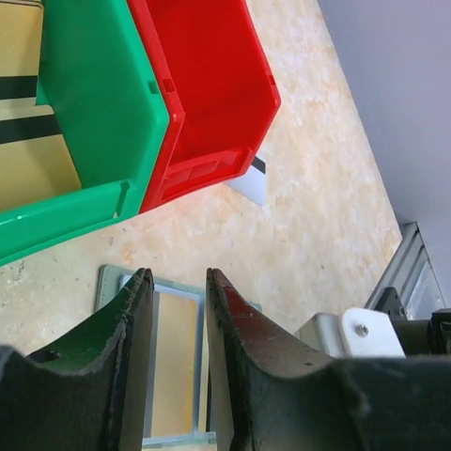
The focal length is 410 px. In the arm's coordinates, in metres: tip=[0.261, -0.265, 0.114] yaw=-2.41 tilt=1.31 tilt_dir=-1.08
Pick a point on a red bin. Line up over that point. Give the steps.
Red bin: pixel (209, 63)
Going straight down, the gripper lands at: (54, 309)
Gap right in the picture ≈ 0.078 m
Gap up in the picture ≈ 0.181 m
Picture right, in the arm's axes = (cos(yaw), sin(yaw)) = (cos(-2.41), sin(-2.41)) = (-0.744, -0.668)
Picture up, in the arm's axes = (-sin(yaw), cos(yaw)) = (0.668, -0.744)
Move = gap right × picture right + gap up × picture up = 0.078 × (-0.744, -0.668) + 0.181 × (0.668, -0.744) = (0.063, -0.187) m
New position = tip + move = (0.261, -0.265) + (0.063, -0.187) = (0.324, -0.452) m
Length of the move = √(0.063² + (-0.187)²) = 0.197 m
Lined up before the move (within 0.02 m)? 0.197 ≥ 0.02, so no
